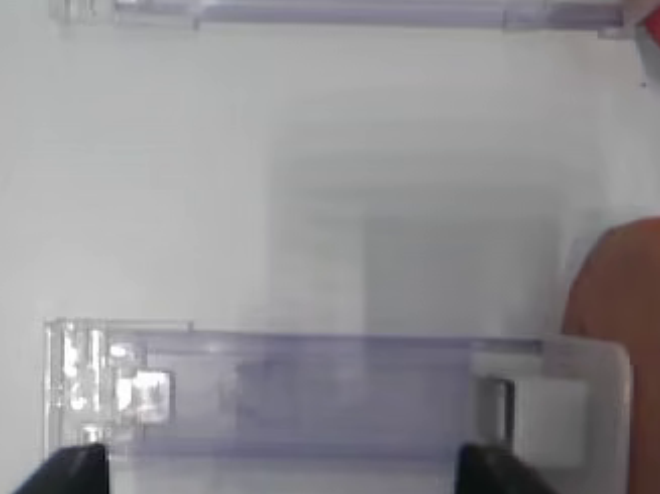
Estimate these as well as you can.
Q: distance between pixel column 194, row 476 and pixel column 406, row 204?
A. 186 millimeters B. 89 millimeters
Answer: B
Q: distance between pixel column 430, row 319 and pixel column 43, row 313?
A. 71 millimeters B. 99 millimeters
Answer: B
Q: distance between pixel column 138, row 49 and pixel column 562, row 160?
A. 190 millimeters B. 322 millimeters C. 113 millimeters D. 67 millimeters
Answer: C
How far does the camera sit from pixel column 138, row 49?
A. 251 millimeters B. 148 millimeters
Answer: A
